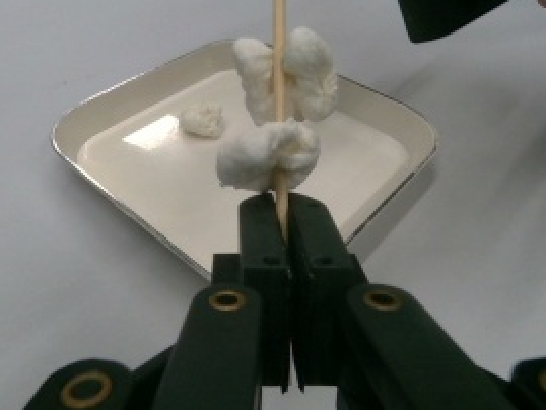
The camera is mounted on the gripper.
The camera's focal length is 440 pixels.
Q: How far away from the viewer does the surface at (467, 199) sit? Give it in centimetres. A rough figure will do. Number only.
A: 22
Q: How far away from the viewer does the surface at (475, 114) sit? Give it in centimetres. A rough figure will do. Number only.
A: 28
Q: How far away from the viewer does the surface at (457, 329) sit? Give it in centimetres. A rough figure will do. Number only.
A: 17
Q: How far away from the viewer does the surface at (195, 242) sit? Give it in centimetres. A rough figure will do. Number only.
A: 18
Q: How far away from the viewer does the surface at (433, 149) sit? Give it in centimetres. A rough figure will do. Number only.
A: 22
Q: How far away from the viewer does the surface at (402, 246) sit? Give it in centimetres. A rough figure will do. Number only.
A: 20
